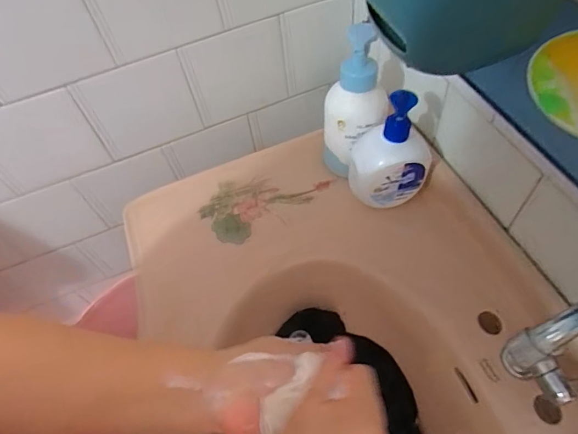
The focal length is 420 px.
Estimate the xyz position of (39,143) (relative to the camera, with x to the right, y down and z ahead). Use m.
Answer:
(-0.354, -0.105, 0.594)

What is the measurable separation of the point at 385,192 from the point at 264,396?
11.99 inches

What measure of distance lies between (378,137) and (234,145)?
305 mm

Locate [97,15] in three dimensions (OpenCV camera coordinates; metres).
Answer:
(-0.230, -0.242, 0.504)

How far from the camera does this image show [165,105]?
634mm

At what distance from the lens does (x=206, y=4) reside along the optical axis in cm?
54.5

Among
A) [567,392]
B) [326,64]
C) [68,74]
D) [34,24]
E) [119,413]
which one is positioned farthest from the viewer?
[326,64]

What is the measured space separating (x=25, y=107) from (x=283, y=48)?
36.7 centimetres

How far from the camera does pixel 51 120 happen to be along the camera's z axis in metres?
0.576

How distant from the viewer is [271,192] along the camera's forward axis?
599 mm

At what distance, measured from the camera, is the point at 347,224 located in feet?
1.840

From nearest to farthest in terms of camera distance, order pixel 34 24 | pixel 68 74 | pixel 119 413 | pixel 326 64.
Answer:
pixel 119 413 → pixel 34 24 → pixel 68 74 → pixel 326 64

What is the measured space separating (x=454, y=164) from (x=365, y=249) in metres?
0.157

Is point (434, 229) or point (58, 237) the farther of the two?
point (58, 237)

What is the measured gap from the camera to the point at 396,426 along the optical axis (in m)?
0.535

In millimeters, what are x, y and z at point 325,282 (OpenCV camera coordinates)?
(47, 85, 540)

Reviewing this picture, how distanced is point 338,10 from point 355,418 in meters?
0.547

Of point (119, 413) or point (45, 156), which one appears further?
point (45, 156)

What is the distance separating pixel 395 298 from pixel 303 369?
220mm

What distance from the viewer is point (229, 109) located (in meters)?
0.684

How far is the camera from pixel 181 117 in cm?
66.2

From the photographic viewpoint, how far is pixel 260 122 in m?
0.719

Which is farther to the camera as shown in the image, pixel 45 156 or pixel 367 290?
pixel 45 156
